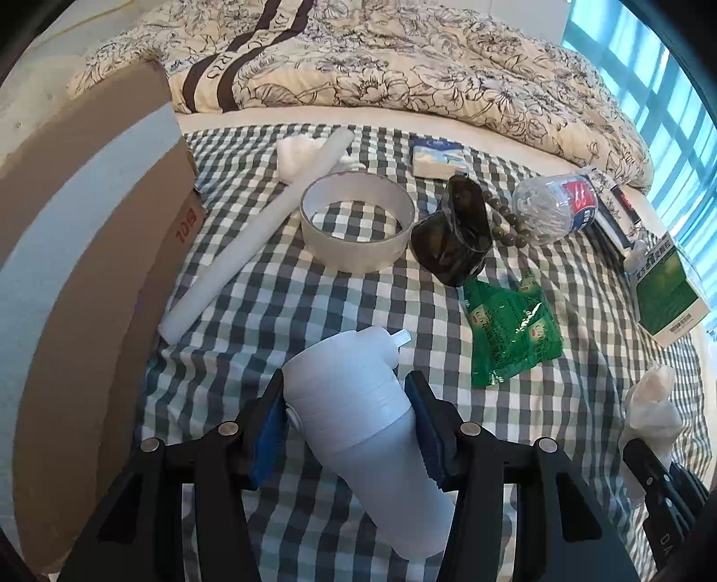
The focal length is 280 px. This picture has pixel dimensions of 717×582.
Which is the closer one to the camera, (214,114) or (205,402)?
(205,402)

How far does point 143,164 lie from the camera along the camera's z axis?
100 mm

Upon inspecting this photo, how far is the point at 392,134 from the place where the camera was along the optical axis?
26.3 cm

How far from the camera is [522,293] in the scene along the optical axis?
142 millimetres

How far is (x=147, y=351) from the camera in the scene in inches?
5.09

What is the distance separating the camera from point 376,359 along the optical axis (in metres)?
0.10

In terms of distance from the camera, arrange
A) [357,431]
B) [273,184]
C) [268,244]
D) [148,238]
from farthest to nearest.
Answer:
[273,184], [268,244], [148,238], [357,431]

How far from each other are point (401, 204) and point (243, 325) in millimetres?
137

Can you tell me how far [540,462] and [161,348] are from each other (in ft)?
0.63

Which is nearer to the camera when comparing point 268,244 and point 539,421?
point 539,421

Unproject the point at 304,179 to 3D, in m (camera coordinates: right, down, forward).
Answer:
(-0.031, -0.093, 0.185)

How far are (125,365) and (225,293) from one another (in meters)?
0.08

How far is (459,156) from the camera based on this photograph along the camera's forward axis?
21.1 centimetres

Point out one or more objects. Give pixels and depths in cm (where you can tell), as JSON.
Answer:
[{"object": "flowered quilt", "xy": [403, 67]}, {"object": "tape ring", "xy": [356, 228]}, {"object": "green foil packet", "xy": [511, 331], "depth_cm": 13.4}, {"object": "white wad", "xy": [296, 152], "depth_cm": 18.8}, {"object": "tissue pack", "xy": [437, 157], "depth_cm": 20.8}, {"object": "black pouch", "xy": [457, 242], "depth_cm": 15.0}]

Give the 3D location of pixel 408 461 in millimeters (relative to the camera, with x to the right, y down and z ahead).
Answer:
(23, 57, 89)

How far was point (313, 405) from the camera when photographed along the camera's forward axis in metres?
0.09

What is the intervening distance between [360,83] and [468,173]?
0.23m

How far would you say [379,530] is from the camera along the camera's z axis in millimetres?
101
